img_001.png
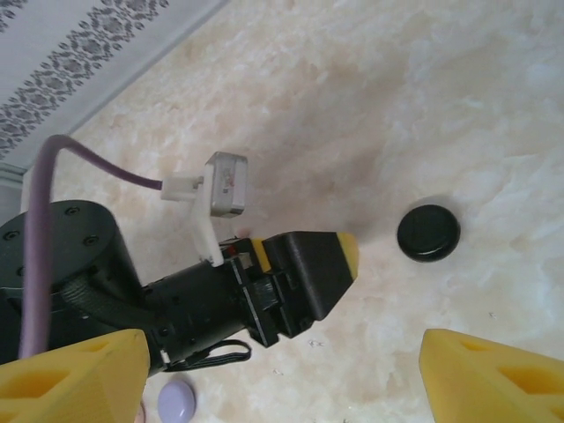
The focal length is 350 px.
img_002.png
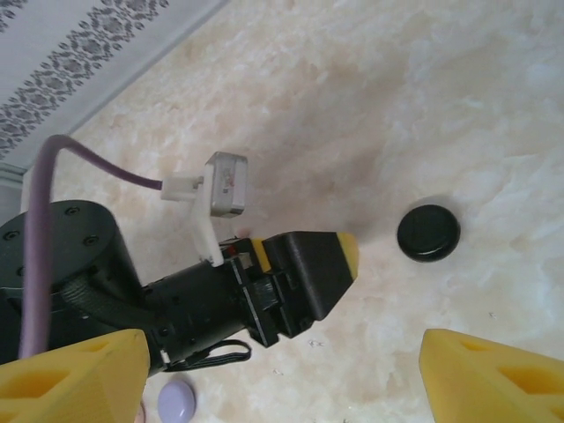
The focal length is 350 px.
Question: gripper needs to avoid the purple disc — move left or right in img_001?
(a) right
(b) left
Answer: a

